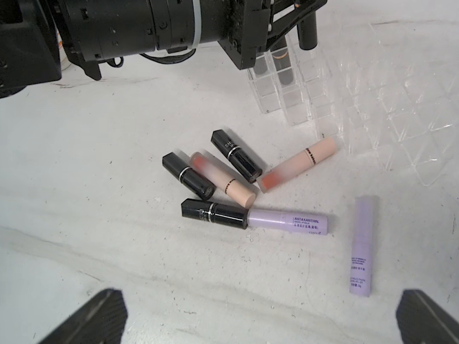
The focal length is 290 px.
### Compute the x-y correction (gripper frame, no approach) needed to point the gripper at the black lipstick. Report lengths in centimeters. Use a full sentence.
You point straight at the black lipstick after moving 3.6 centimeters to the right and 6.7 centimeters up.

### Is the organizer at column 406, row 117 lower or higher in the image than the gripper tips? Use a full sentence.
The organizer at column 406, row 117 is higher in the image.

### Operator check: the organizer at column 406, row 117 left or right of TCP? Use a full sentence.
Relative to my fingers, the organizer is on my right.

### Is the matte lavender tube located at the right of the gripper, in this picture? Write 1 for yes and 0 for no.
1

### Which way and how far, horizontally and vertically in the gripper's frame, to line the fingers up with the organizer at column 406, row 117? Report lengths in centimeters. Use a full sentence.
In the tool frame, pointing the fingers straight at the organizer at column 406, row 117 calls for a shift of 16.0 centimeters to the right and 3.1 centimeters down.

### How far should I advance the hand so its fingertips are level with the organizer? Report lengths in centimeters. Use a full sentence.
The gripper's remaining advance to be level with the organizer is 23.4 centimeters.

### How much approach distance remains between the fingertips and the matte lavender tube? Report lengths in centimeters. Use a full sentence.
The remaining forward travel before the fingers are even with the matte lavender tube is 13.4 centimeters.

